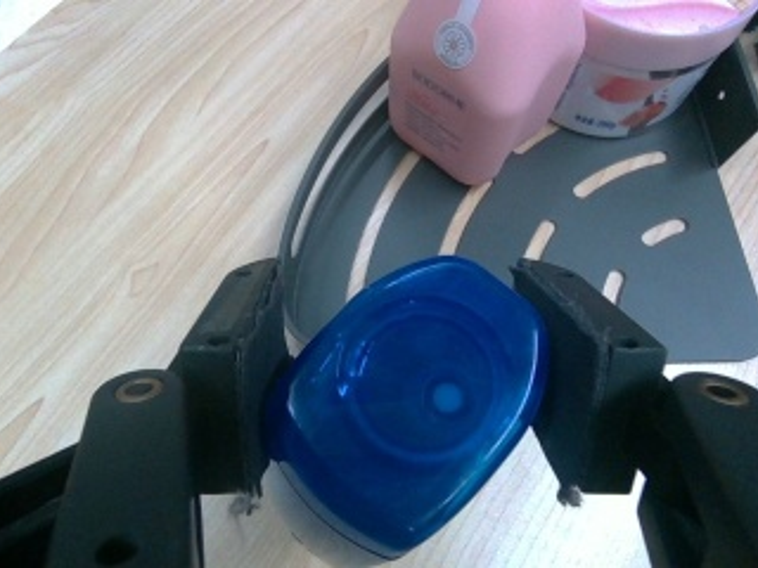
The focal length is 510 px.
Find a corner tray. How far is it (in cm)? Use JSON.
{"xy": [681, 285], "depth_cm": 24.5}
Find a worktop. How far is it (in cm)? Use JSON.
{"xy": [50, 178], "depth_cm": 29.1}
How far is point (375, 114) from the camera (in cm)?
28.2
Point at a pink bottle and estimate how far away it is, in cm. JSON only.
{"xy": [477, 81], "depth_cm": 20.4}
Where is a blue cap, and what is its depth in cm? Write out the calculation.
Pixel: (406, 403)
Opposite edges: (332, 322), (492, 474)
Apparent size = sqrt((492 - 332)**2 + (474 - 322)**2) = 221 px
Actual size ~ 3.4 cm
Depth = focal length * actual size / apparent size = 510 * 3.4 / 221 = 7.8 cm
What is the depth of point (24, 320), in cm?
26.0
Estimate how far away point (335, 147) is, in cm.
27.6
